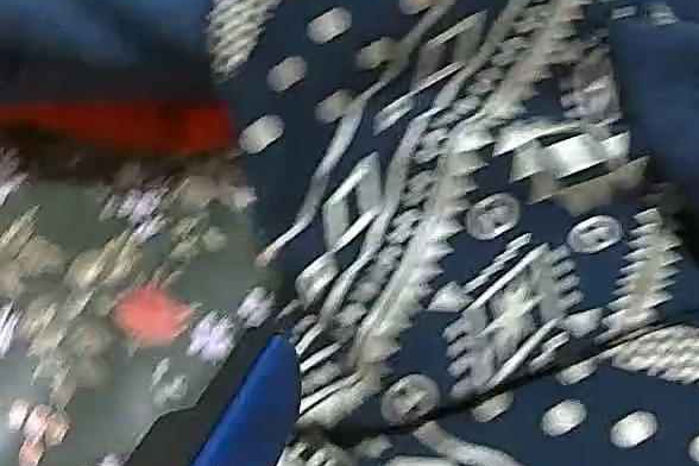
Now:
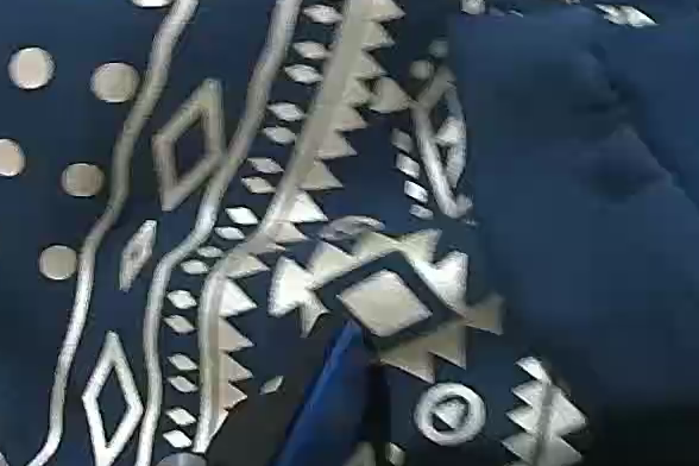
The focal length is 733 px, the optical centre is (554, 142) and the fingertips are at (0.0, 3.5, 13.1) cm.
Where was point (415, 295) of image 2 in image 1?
[592, 153]
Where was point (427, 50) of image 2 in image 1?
[596, 31]
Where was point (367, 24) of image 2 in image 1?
[574, 4]
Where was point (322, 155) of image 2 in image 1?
[528, 77]
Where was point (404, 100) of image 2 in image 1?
[579, 56]
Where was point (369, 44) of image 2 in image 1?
[573, 16]
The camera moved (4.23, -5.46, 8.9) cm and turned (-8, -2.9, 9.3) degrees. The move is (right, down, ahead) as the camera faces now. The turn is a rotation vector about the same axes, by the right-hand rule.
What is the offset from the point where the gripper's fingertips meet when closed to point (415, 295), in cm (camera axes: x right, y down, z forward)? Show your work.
In image 1: (592, 153)
Lens distortion: small
Corrected for the turn = (592, 153) rotated by (8, 2.9, -9.3) degrees = (623, 41)
Disparity in y = 41 - 295 = -254 px
Pixels from centre = 41 - 142 = -101 px
Depth = (focal length · move down - pixels from centre · move ahead) / disparity = (733 · (-5.46) - (-101) · 8.9) / (-254) = (-4002.18 - (-898.9)) / (-254) = -3103.28 / (-254) = 12.2 cm
Right of the camera = (x - centre x) · depth / focal length = (415 - 554) · 12.2 / 733 = -2.3 cm
Down from the camera = (y - centre y) · depth / focal length = (295 - 142) · 12.2 / 733 = 2.5 cm
From the fingertips = (right, down, depth) - fingertips = (-2.3, 2.5, 12.2) - (0.0, 3.5, 13.1) = (-2.3, -1.0, -0.9) cm
Between the fingers? maybe
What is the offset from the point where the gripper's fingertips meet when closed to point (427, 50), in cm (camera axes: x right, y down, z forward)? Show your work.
In image 1: (596, 31)
Lens distortion: small
Corrected for the turn = (596, 31) rotated by (8, 2.9, -9.3) degrees = (608, -86)
Disparity in x = 608 - 427 = 181 px
Pixels from centre = 608 - 554 = 54 px
Depth = (focal length · move right - pixels from centre · move ahead) / disparity = (733 · 4.23 - 54 · 8.9) / 181 = (3100.59 - 480.6) / 181 = 2619.99 / 181 = 14.5 cm
Right of the camera = (x - centre x) · depth / focal length = (427 - 554) · 14.5 / 733 = -2.5 cm
Down from the camera = (y - centre y) · depth / focal length = (50 - 142) · 14.5 / 733 = -1.8 cm
From the fingertips = (right, down, depth) - fingertips = (-2.5, -1.8, 14.5) - (0.0, 3.5, 13.1) = (-2.5, -5.3, 1.4) cm
Between the fingers? no
